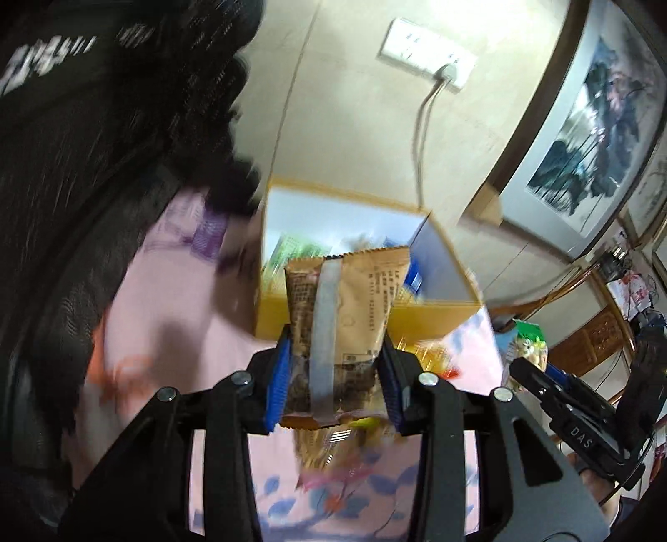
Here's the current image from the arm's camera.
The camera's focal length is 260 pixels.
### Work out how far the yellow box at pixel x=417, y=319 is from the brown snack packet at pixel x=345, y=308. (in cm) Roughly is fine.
25 centimeters.

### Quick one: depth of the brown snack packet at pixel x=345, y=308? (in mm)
107 millimeters.

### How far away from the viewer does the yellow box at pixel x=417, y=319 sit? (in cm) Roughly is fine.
33 centimeters.

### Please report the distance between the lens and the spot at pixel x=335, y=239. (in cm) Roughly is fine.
51 centimeters.

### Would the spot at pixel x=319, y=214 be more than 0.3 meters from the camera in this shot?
Yep.

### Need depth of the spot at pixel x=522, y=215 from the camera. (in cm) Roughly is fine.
54 centimeters.

